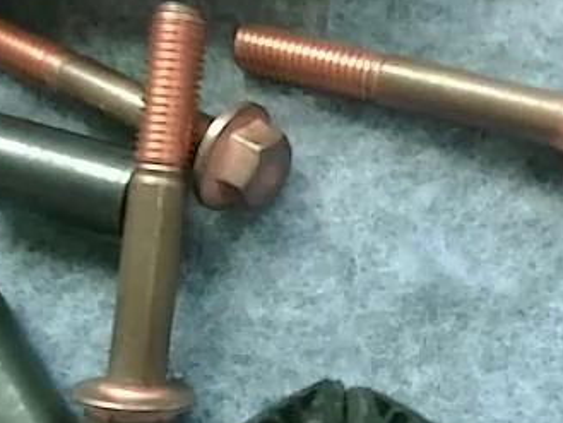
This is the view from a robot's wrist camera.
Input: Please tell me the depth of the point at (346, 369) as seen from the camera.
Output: 0.140 metres
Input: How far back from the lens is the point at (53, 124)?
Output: 0.163 metres
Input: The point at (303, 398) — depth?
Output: 0.119 metres
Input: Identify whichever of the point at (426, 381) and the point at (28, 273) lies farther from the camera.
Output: the point at (28, 273)
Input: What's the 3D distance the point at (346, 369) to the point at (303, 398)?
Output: 0.022 metres
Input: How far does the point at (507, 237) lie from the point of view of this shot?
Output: 0.138 metres
